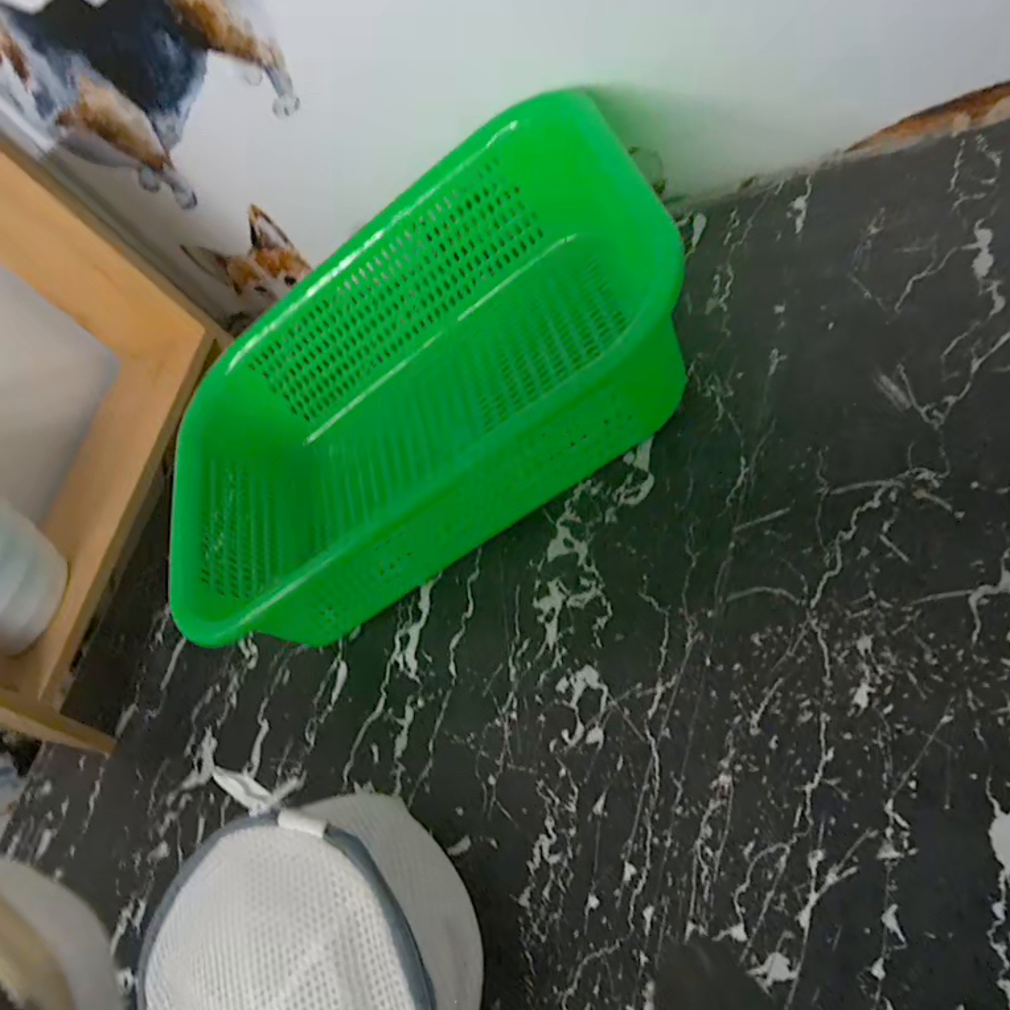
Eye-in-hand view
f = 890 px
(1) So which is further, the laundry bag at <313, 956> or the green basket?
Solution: the green basket
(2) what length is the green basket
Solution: 38.1 cm
